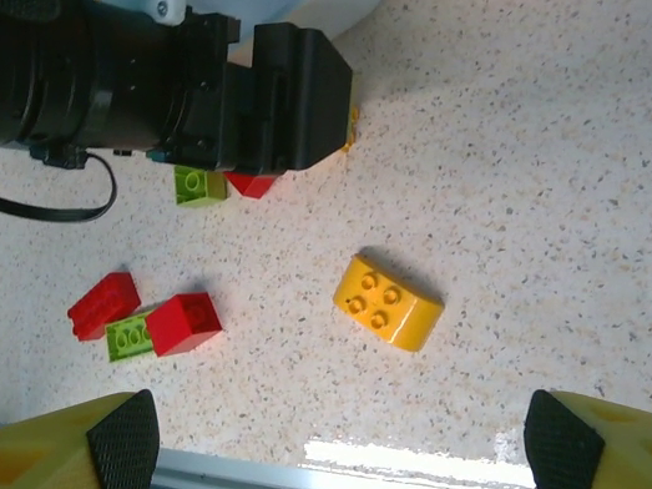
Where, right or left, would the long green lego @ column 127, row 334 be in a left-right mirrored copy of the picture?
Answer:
right
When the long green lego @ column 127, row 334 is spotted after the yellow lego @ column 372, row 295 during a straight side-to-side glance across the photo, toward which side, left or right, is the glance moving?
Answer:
left
